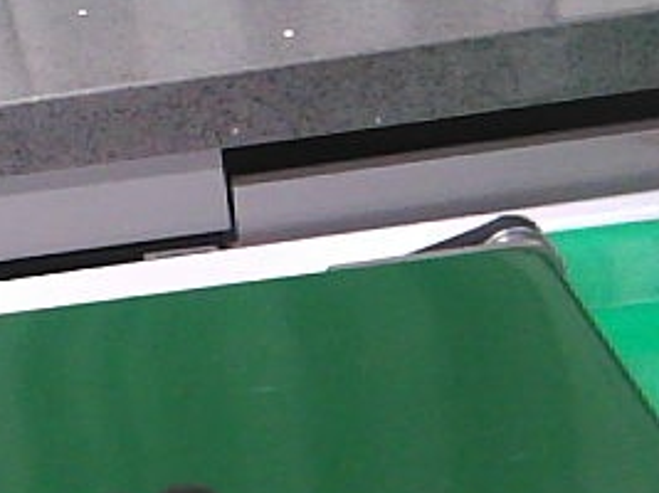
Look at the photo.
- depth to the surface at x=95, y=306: 0.424 meters.
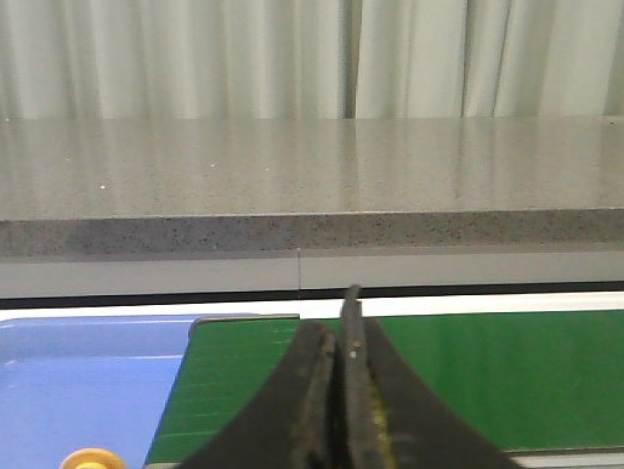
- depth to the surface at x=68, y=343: 0.515 meters.
